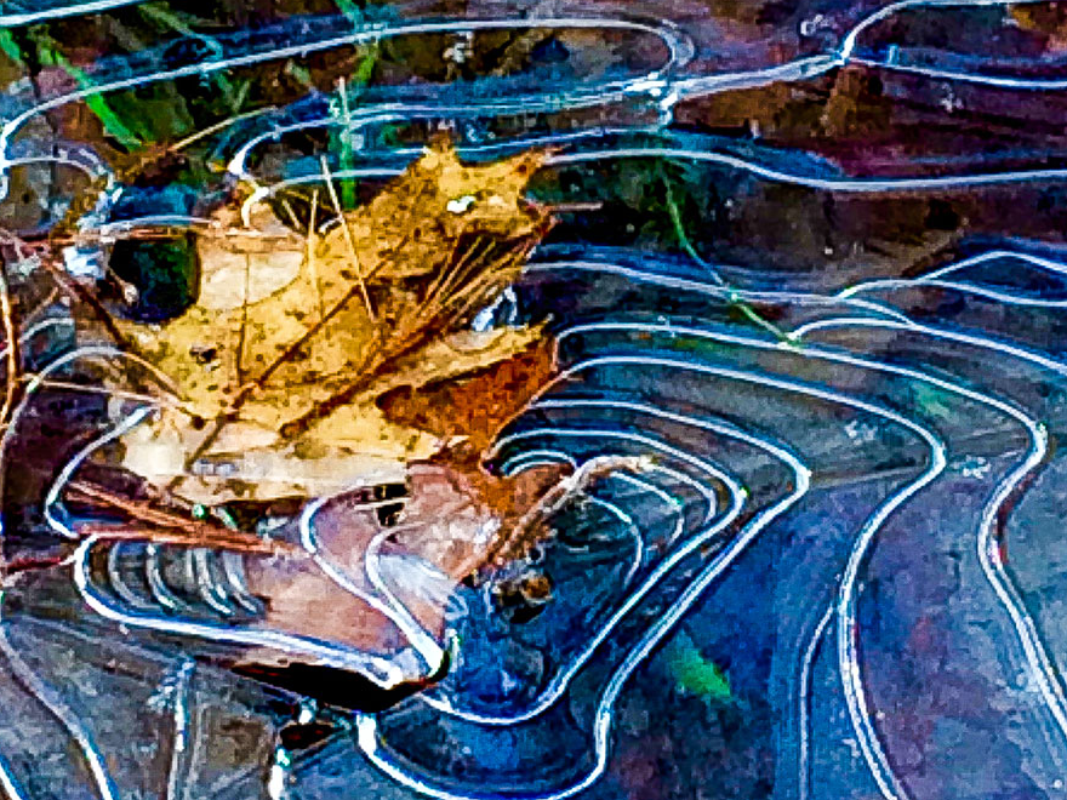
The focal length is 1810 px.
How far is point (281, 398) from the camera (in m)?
0.447
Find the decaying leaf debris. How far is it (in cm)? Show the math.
Pixel: (344, 340)
Edges: (127, 466), (543, 222)
Size in the image = sqrt((543 - 127)^2 + (466 - 222)^2) = 482 px
Physical size ≈ 12.0 cm
Depth = focal length * physical size / size in the image = 1810 * 12.0 / 482 = 45.1 cm
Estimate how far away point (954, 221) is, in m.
0.463
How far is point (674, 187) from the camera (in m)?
0.463
